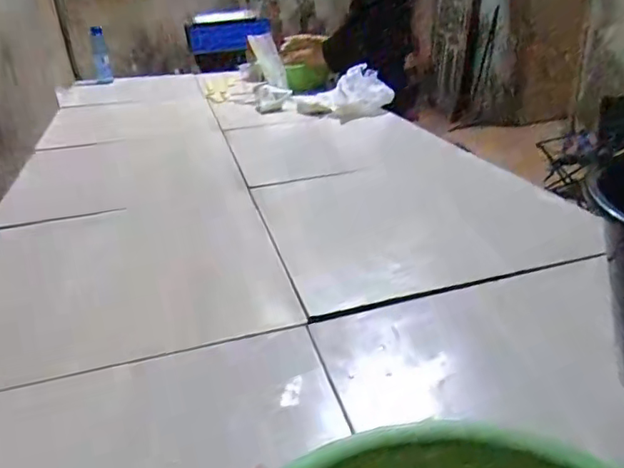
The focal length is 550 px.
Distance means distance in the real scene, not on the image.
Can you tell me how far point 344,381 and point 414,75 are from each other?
57.63 inches

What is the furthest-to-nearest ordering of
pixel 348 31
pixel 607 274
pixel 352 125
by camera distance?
pixel 348 31 → pixel 352 125 → pixel 607 274

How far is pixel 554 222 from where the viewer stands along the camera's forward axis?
0.741 metres

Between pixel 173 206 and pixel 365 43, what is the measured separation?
3.513ft

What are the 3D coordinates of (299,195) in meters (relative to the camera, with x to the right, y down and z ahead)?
(-0.023, -0.071, 1.009)

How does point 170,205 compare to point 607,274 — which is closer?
point 607,274

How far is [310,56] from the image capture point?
6.403 ft

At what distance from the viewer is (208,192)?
1.129 metres

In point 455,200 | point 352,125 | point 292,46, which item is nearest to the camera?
point 455,200

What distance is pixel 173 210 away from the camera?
1.071 m

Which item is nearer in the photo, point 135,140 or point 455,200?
point 455,200

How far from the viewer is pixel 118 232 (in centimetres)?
100.3

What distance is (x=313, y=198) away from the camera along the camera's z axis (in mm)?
1000

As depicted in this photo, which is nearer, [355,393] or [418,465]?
[418,465]

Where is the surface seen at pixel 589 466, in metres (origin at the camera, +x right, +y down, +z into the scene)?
(0.170, 0.143, 0.333)

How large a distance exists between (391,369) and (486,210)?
35.3 centimetres

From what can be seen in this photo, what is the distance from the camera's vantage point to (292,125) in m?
1.645

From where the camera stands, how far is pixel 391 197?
0.952 m

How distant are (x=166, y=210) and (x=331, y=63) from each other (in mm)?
1040

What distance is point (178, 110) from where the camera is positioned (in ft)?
6.212

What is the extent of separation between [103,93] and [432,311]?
1974 millimetres

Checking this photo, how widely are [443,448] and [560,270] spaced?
26.9cm

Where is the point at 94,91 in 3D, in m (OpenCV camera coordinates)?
(-0.898, -0.588, 2.251)
